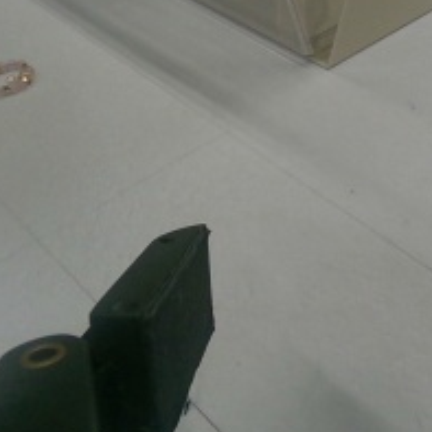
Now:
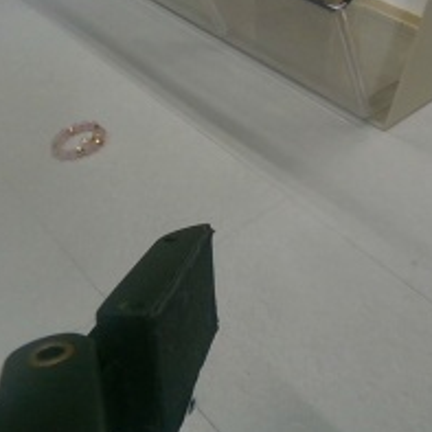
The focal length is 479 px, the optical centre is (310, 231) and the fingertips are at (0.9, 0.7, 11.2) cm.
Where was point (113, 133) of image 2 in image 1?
[42, 72]
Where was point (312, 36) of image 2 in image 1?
out of view
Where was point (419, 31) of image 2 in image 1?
out of view
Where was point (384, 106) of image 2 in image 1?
[326, 45]
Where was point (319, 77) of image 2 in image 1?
[259, 18]
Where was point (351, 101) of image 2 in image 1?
[293, 40]
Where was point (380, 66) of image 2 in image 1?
[323, 7]
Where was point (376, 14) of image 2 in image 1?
out of view
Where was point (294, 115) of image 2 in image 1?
[236, 55]
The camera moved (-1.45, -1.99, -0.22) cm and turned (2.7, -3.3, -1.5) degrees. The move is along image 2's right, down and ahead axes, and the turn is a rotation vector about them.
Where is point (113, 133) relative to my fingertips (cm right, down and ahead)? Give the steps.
Match in image 1: (42, 72)
Lens distortion: small
Corrected for the turn = (42, 72) rotated by (-2.7, 3.3, 1.5) degrees = (84, 95)
Parallax in y = 95 − 133 = -38 px
Pixels from centre = 95 − 231 = -136 px
Depth = (focal length × move down − pixels from centre × move ahead) / parallax = (479 × (-1.99) − (-136) × (-0.22)) / (-38) = (-953.21 − 29.92) / (-38) = -983.13 / (-38) = 25.9 cm
Right of the camera = (x − centre x) × depth / focal length = (113 − 310) × 25.9 / 479 = -10.7 cm
Down from the camera = (y − centre y) × depth / focal length = (133 − 231) × 25.9 / 479 = -5.3 cm
From the fingertips = (right, down, depth) − fingertips = (-10.7, -5.3, 25.9) − (0.9, 0.7, 11.2) = (-11.6, -6.0, 14.7) cm
If I closed now, would that point be between the fingertips? no
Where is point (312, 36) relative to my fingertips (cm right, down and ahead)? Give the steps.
Match in image 1: out of view, so can't triangulate
Estimated depth ≈ 25.5 cm
Right of the camera = (x − centre x) × depth / focal length = (312 − 310) × 25.5 / 479 = 0.1 cm
Down from the camera = (y − centre y) × depth / focal length = (36 − 231) × 25.5 / 479 = -10.4 cm
From the fingertips = (right, down, depth) − fingertips = (0.1, -10.4, 25.5) − (0.9, 0.7, 11.2) = (-0.8, -11.1, 14.3) cm
If I closed now, would that point be between the fingertips? no
